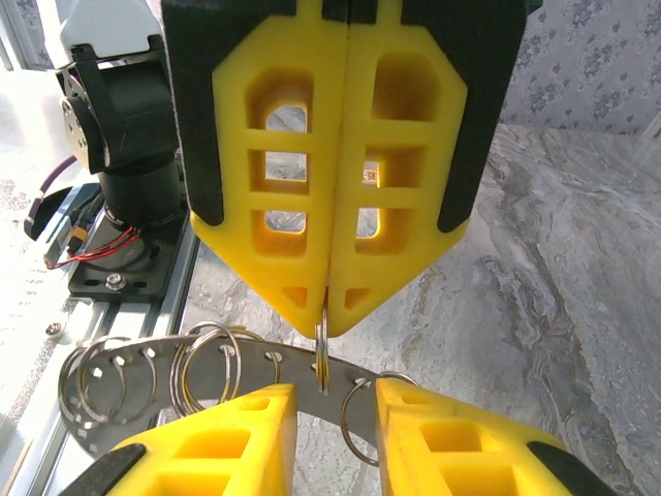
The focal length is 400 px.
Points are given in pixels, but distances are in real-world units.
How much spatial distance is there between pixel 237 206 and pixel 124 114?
0.241m

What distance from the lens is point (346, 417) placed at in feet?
0.333

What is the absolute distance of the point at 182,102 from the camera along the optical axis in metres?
0.061

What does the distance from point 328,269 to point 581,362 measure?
32.2 centimetres

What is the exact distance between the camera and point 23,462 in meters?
0.222

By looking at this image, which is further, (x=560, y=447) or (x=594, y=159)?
(x=594, y=159)

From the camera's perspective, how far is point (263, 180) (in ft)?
0.237

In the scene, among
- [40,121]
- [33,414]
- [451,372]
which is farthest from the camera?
[40,121]

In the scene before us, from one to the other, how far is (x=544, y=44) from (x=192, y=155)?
0.686 meters

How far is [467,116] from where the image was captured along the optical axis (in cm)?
6.5

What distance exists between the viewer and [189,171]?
0.217 ft

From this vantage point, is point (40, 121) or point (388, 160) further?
point (40, 121)

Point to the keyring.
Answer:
(248, 362)

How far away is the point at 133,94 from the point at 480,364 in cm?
31.1

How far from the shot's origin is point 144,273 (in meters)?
0.320

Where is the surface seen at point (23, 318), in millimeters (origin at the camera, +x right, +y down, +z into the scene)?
(-220, 50, 284)

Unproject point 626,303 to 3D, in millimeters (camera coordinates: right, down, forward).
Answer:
(273, 51, 370)

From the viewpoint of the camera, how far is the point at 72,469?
0.732 ft
